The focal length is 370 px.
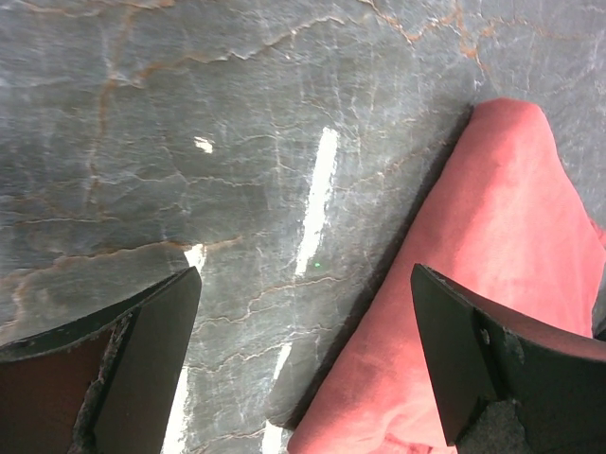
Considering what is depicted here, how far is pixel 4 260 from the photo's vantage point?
121mm

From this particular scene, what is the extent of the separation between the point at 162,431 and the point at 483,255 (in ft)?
0.57

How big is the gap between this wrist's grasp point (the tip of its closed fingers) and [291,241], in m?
0.04

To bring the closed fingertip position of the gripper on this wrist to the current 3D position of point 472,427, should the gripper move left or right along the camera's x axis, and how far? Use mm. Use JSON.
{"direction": "right", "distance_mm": 44}

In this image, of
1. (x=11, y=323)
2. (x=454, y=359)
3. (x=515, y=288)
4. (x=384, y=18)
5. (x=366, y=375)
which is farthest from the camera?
(x=515, y=288)

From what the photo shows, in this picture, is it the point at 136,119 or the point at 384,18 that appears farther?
the point at 384,18

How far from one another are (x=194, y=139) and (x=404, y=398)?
0.584ft

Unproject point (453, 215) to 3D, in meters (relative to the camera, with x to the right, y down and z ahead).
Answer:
(0.078, -0.007, 0.199)

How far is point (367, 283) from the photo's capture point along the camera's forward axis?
224 millimetres

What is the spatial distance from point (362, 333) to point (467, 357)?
0.382 ft

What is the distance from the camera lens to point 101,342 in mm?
80

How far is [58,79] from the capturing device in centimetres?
11.4

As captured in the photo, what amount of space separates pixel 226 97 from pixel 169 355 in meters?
0.10

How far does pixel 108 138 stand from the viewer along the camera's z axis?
12.6 cm

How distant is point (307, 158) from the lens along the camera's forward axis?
0.17 m

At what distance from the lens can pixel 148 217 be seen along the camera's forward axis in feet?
0.47

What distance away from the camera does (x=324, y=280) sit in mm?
204

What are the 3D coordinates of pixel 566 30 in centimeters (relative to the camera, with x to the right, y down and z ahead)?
(17.8, -13.6, 25.3)

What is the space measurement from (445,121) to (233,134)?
0.428 ft

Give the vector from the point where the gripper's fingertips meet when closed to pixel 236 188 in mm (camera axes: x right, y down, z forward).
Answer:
(-29, -35, 9)

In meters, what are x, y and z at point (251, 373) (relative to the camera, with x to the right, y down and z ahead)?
(-0.030, 0.077, 0.196)

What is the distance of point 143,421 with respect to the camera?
9.9 centimetres

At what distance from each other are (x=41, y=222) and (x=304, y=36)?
121 mm

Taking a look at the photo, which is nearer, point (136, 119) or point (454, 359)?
point (454, 359)

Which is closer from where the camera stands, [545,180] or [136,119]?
[136,119]

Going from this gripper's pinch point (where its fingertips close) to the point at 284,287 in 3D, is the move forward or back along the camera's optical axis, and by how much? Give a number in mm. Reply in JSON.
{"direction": "forward", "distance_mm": 40}

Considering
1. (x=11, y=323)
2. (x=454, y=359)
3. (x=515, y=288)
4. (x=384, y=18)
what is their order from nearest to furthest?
(x=454, y=359), (x=11, y=323), (x=384, y=18), (x=515, y=288)
